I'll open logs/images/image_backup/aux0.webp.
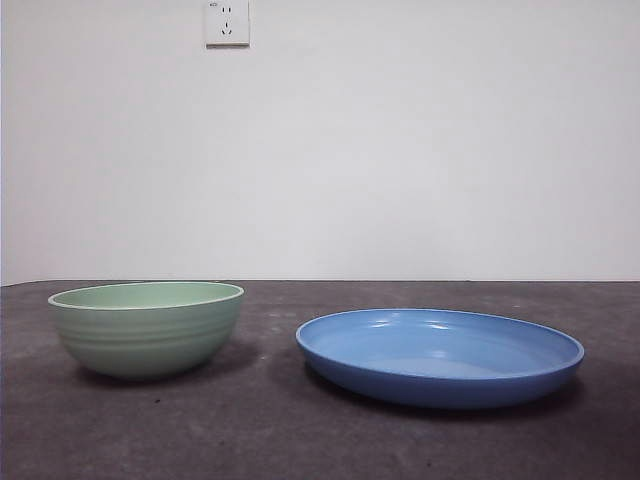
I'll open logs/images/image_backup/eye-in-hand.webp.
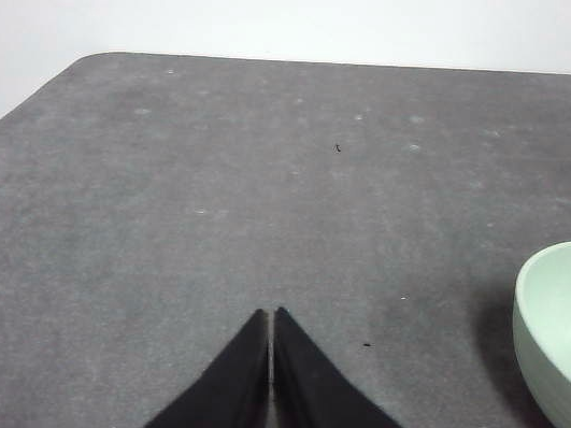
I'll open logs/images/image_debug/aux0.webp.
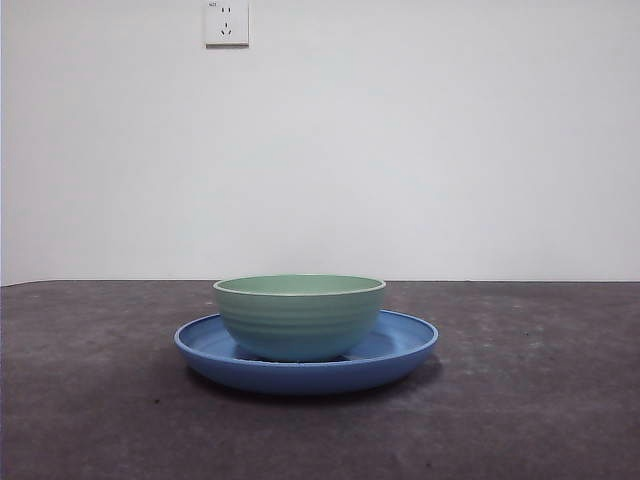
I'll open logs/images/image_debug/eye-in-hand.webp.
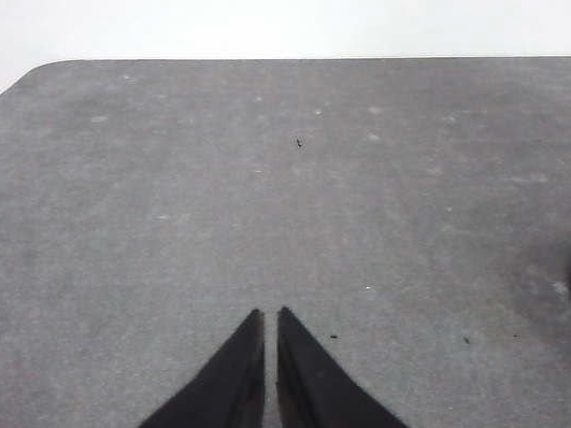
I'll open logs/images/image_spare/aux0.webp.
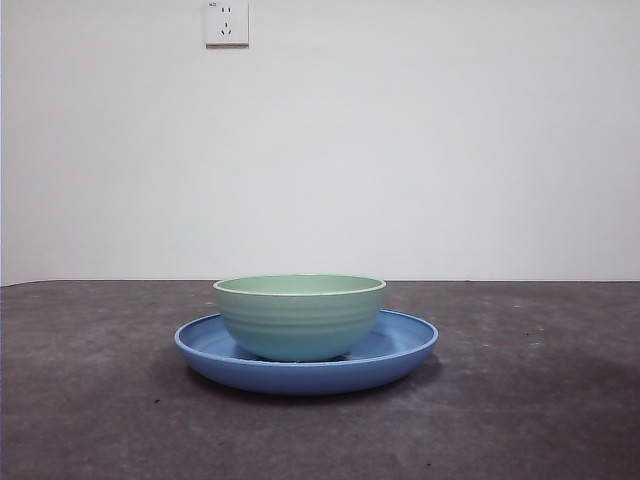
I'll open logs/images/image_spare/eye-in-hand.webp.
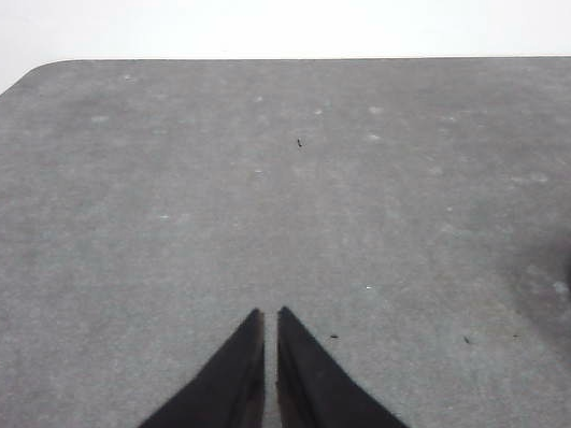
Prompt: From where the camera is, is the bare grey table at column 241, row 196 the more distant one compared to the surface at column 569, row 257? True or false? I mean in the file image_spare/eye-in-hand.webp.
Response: true

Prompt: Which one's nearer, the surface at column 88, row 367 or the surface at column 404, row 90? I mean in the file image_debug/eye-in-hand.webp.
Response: The surface at column 88, row 367 is in front.

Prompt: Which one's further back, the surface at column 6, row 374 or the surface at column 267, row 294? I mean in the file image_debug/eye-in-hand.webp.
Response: The surface at column 267, row 294 is more distant.

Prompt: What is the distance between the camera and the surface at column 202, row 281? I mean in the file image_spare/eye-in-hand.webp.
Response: I'd estimate 12.2 inches.

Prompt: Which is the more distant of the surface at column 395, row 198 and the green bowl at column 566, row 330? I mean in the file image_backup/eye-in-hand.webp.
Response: I think the surface at column 395, row 198.

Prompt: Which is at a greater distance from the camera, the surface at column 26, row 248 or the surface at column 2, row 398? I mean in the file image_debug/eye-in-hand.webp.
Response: The farther one is the surface at column 26, row 248.

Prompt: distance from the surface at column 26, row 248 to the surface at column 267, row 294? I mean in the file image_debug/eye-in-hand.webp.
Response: Straight line: 6.8 inches.

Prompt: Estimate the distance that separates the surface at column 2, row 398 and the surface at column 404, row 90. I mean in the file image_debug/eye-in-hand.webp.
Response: 20.7 inches

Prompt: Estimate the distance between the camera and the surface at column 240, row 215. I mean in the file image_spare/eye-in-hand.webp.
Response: The camera is 14.7 inches from the surface at column 240, row 215.

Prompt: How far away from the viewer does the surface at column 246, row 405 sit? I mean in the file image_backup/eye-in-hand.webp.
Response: Around 3.4 inches.

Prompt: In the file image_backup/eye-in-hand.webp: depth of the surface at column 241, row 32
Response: 27.0 inches.

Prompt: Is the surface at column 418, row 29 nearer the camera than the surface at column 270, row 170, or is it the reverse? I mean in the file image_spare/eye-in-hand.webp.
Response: I'd say the surface at column 270, row 170.

